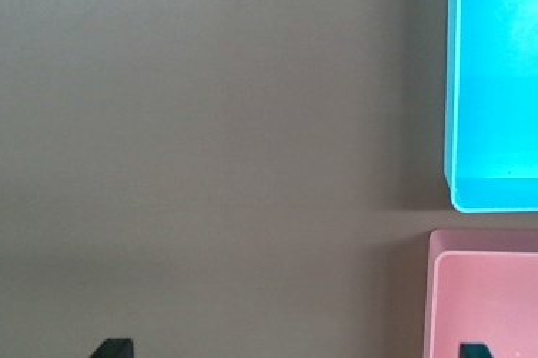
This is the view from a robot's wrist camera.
Give the pixel coordinates of the blue bin.
Answer: (453, 40)
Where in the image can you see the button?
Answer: Not in this picture.
